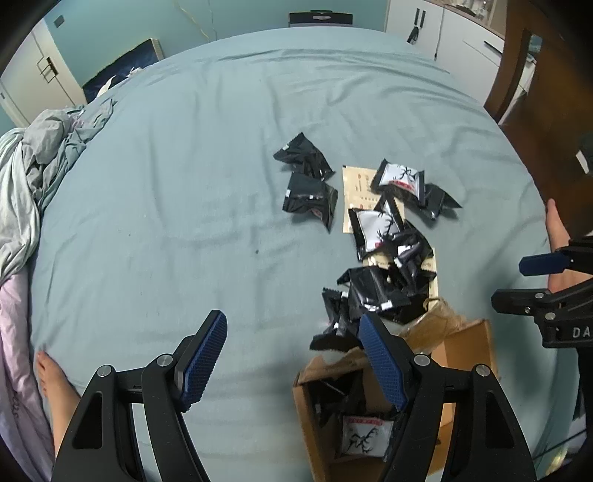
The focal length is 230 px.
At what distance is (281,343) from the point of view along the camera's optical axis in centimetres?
21.3

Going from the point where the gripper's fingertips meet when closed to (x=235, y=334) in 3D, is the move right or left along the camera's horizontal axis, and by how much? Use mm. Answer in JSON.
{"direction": "left", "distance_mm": 60}

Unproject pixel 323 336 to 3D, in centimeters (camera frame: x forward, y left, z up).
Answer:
(20.2, -2.7, -7.8)

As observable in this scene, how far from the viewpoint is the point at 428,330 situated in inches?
5.23

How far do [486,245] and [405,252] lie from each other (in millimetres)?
159

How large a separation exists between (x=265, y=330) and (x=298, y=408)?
0.312ft

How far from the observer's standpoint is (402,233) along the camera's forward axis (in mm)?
212

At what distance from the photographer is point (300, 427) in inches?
7.20

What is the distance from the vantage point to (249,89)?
351 millimetres

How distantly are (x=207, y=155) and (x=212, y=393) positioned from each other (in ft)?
1.014

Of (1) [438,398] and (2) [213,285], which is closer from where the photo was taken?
(1) [438,398]

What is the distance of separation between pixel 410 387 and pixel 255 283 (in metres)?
0.191

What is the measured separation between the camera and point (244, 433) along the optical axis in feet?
0.591

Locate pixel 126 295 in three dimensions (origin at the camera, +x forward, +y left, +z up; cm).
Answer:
(23.1, 21.5, -5.5)

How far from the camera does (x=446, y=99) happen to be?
33.9 cm

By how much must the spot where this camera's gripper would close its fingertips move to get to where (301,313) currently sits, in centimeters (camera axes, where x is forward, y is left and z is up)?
(9.2, -0.7, -2.6)

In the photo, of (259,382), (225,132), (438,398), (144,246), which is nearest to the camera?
(438,398)

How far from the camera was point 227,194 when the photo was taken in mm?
270

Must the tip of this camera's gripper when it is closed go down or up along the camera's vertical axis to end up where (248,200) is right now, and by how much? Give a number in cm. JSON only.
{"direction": "up", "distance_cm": 9.7}

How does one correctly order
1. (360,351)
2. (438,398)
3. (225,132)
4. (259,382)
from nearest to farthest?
(438,398)
(360,351)
(259,382)
(225,132)

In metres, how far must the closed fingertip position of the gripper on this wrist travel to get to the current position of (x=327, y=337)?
0.089

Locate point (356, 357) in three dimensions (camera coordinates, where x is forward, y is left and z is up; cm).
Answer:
(13.6, -4.1, -7.0)

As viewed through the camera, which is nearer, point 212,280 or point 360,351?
point 360,351

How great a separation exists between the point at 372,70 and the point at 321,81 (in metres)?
0.142

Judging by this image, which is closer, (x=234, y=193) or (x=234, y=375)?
(x=234, y=375)

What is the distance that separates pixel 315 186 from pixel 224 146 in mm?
165

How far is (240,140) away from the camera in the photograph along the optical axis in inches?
11.87
